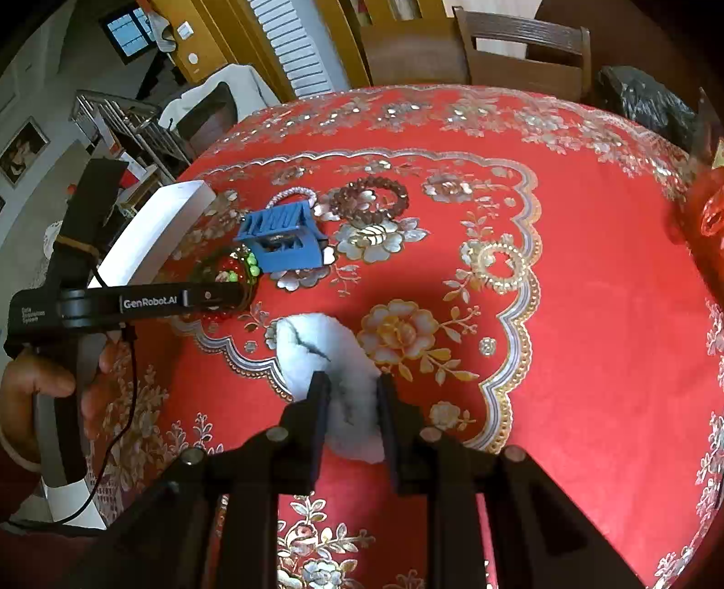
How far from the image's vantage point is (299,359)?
12.7 cm

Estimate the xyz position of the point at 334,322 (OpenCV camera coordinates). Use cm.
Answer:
(-1.4, 1.4, 14.1)

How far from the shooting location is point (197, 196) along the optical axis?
0.329m

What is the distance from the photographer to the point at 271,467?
0.192ft

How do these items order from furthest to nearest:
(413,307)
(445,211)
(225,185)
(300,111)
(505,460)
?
1. (300,111)
2. (225,185)
3. (445,211)
4. (413,307)
5. (505,460)

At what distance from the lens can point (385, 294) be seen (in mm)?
193

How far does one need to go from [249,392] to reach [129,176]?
303.2 centimetres

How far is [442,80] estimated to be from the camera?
26.45 inches

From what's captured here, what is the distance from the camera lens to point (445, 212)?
0.722 feet

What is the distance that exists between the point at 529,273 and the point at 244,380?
0.220 metres

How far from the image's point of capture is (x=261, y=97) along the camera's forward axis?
83.9cm

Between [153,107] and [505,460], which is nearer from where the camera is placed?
[505,460]

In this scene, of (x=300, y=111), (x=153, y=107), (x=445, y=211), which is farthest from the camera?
(x=153, y=107)

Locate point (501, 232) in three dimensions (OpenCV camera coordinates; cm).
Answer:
(10.9, -4.9, 19.5)

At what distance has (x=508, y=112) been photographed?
11.72 inches

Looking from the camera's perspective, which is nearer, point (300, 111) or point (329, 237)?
point (329, 237)

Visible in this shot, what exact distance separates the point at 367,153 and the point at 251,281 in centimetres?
20.1

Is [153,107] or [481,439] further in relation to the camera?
[153,107]

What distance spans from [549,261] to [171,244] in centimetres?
42.5

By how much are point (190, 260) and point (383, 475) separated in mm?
307

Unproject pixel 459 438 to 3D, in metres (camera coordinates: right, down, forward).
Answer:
(0.055, 0.078, 0.132)

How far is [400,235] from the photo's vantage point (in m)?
0.219

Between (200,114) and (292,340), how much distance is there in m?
1.227
